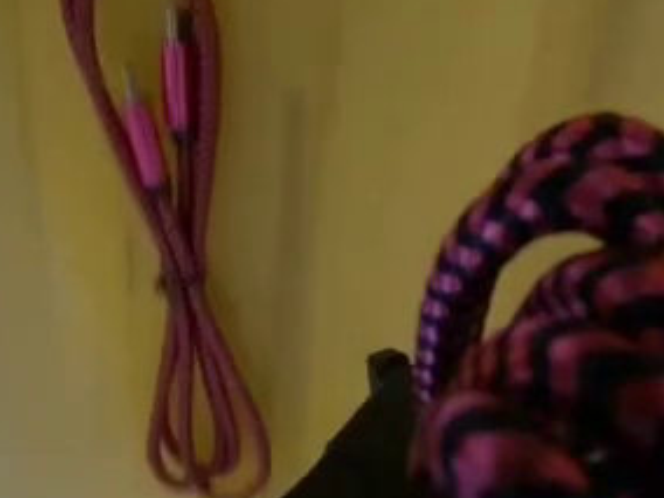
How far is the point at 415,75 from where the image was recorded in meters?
0.175

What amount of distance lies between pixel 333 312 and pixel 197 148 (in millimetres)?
56

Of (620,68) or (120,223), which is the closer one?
(620,68)

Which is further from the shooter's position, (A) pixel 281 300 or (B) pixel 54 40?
(A) pixel 281 300

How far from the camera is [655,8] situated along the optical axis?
0.164 metres

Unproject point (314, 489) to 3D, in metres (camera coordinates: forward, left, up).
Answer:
(0.067, 0.001, -0.021)

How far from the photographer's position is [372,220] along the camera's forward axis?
192mm

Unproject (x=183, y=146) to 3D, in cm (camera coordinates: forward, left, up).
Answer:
(18.6, 3.5, 2.5)

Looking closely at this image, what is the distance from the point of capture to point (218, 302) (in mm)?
207

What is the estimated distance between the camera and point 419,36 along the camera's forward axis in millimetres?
171

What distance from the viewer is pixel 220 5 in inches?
6.77

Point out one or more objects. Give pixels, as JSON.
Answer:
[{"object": "maroon cable", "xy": [585, 403]}]

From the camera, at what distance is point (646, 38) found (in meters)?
0.167

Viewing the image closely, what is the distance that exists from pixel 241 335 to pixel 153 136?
2.34 inches

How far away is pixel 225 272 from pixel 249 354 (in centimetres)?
2.6

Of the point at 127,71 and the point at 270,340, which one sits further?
the point at 270,340

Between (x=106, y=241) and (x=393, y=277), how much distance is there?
0.246ft

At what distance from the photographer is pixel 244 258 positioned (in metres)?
0.200
